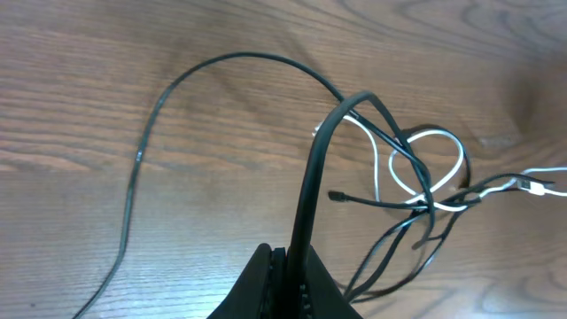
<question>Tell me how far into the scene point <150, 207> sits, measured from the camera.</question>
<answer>12.0 inches</answer>
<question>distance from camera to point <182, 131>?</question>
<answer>12.7 inches</answer>
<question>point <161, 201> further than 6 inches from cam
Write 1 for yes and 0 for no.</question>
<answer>1</answer>
